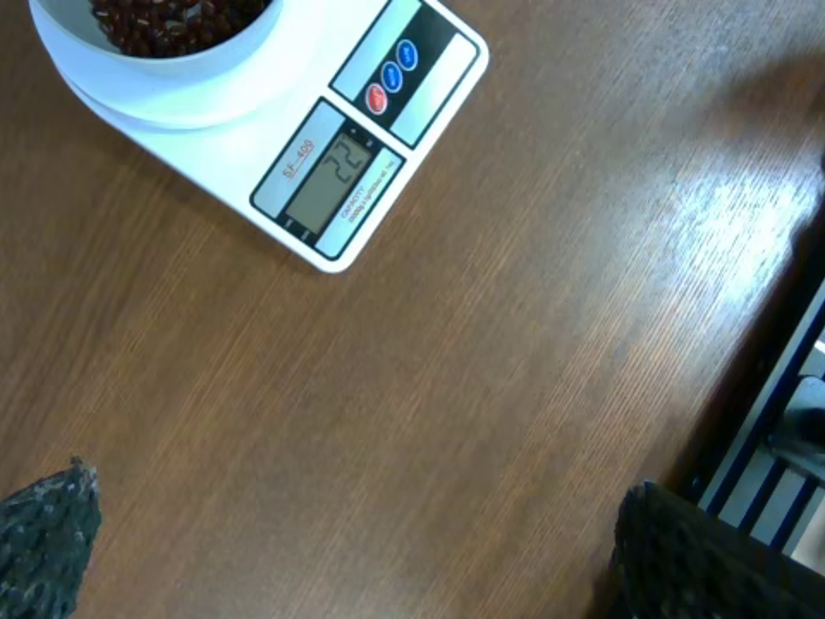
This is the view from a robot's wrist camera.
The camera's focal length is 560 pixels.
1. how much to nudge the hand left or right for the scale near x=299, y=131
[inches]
left by 1.4 inches
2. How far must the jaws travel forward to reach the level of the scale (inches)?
approx. 9.0 inches
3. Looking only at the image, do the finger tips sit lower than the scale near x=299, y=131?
yes
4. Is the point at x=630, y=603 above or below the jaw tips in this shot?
below
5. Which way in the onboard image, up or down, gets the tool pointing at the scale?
up
